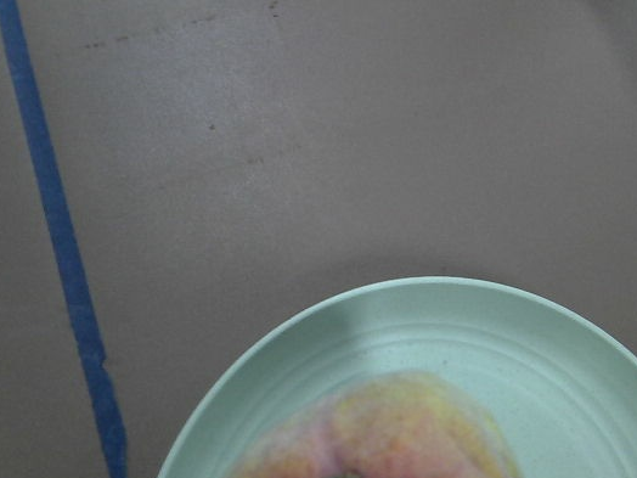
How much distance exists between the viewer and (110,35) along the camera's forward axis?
27.2cm

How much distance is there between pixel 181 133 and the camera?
0.26 metres

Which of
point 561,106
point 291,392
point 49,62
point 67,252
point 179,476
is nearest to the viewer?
point 179,476

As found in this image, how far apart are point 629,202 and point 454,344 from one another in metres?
0.12

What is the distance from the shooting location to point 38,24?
269mm

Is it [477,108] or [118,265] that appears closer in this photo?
[118,265]

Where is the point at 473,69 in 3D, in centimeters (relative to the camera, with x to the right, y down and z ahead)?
(7.9, -8.6, 28.7)

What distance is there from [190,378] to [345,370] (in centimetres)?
6.4

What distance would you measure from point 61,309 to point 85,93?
101 millimetres

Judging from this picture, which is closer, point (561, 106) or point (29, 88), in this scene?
point (29, 88)

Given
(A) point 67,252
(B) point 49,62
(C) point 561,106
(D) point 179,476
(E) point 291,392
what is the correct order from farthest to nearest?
1. (C) point 561,106
2. (B) point 49,62
3. (A) point 67,252
4. (E) point 291,392
5. (D) point 179,476

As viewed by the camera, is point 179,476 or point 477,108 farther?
point 477,108

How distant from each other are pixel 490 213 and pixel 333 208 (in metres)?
0.07

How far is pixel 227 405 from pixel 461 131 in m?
0.17

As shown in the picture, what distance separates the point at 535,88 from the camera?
0.29 m

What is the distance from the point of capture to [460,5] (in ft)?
0.97

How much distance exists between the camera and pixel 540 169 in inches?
10.82

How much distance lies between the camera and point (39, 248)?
0.24 m

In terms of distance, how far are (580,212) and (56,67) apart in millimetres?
258

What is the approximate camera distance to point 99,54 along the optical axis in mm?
268

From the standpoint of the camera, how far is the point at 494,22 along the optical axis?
0.973 ft

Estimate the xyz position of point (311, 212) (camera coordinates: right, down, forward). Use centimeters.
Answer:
(-0.3, -1.2, 25.7)

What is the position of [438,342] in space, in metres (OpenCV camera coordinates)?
(0.050, 0.043, 0.234)
